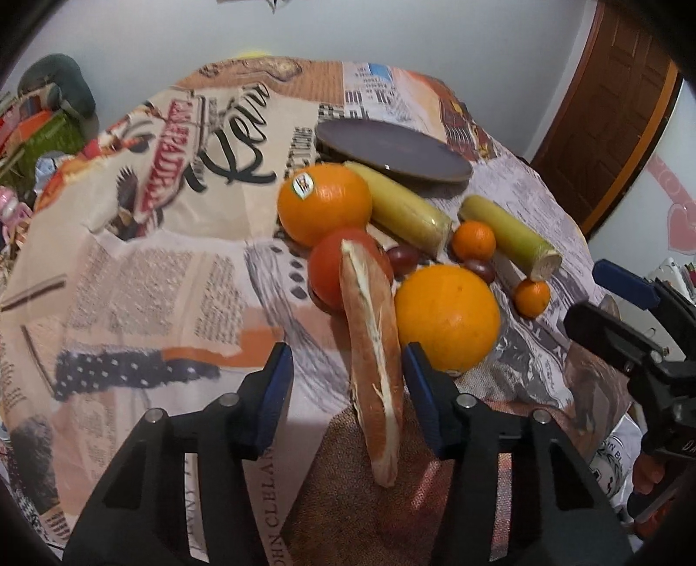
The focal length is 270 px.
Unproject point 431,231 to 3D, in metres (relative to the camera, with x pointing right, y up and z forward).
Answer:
(0.060, 0.036, 0.185)

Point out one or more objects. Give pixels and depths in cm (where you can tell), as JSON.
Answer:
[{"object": "dark purple plate", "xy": [394, 150], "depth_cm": 30.1}, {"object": "wooden door", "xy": [609, 109]}, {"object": "red tomato", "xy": [333, 268]}]

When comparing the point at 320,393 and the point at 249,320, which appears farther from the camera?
the point at 249,320

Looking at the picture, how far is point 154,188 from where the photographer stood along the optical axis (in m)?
0.20

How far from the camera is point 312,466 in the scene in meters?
0.10

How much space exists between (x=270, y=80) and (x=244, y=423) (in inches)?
19.89

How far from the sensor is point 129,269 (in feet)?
0.48

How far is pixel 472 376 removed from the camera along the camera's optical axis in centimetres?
14.0

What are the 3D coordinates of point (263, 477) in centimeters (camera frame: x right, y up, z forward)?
(-3.8, -8.7, 9.0)

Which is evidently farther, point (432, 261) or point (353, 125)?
point (353, 125)

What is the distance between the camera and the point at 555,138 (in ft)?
4.51

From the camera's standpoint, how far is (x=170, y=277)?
0.15 metres

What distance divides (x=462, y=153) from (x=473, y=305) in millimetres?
324

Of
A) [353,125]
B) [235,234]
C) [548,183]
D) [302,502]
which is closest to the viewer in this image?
[302,502]

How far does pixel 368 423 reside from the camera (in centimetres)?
10.0

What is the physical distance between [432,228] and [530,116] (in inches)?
85.74

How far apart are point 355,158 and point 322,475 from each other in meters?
0.24

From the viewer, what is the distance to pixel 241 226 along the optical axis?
0.622 feet
